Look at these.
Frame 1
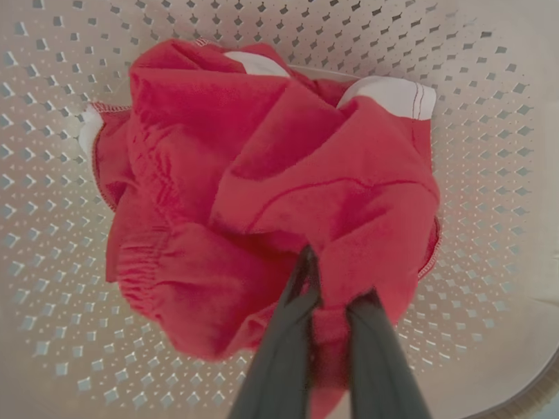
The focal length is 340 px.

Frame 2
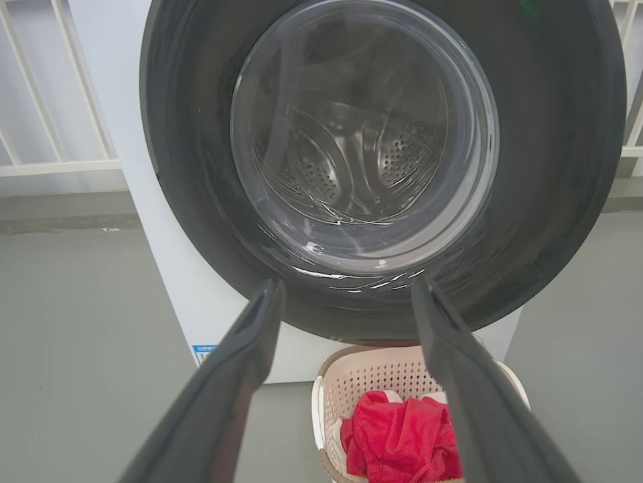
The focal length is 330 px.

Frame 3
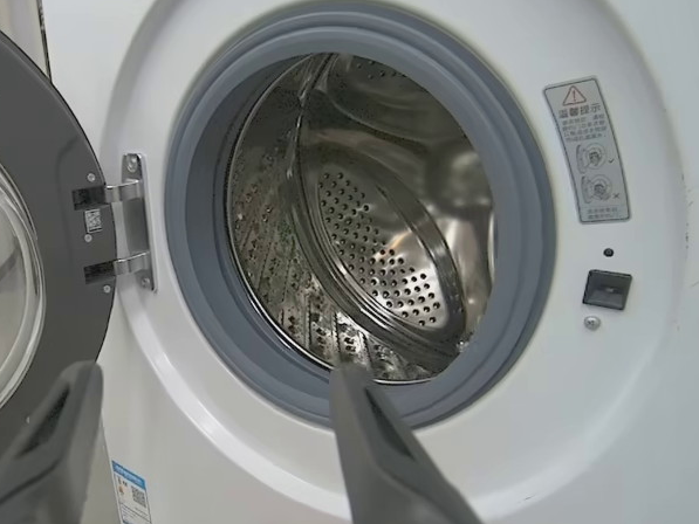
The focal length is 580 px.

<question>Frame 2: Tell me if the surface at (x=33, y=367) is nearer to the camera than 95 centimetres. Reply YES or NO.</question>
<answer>YES</answer>
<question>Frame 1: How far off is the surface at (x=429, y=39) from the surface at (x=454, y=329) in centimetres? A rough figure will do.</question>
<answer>18 centimetres</answer>
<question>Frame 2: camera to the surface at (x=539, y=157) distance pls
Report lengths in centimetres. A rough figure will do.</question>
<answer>38 centimetres</answer>
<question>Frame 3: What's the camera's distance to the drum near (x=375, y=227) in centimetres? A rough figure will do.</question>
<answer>85 centimetres</answer>
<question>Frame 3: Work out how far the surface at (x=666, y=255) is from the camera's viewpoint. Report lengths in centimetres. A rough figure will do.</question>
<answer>37 centimetres</answer>
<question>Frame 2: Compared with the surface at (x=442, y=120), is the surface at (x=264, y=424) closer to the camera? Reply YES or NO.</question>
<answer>NO</answer>
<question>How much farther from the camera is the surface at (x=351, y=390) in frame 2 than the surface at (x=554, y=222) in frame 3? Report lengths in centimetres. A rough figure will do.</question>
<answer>16 centimetres</answer>
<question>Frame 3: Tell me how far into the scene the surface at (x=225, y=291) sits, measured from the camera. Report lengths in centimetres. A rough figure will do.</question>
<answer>59 centimetres</answer>
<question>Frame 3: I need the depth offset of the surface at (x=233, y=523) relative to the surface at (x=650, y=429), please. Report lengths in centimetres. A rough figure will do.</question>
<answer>21 centimetres</answer>
